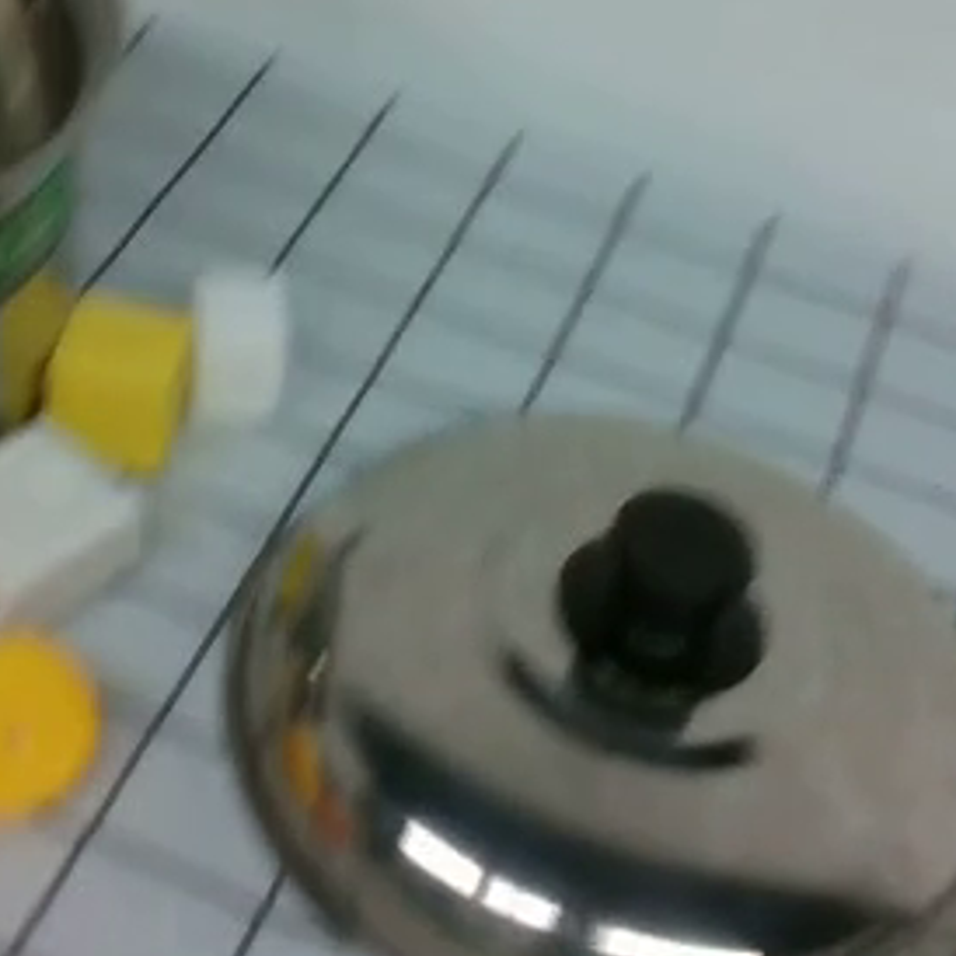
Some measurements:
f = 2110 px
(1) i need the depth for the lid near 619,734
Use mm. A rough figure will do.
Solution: 518 mm
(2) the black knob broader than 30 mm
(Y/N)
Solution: Y
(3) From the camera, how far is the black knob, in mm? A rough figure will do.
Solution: 516 mm
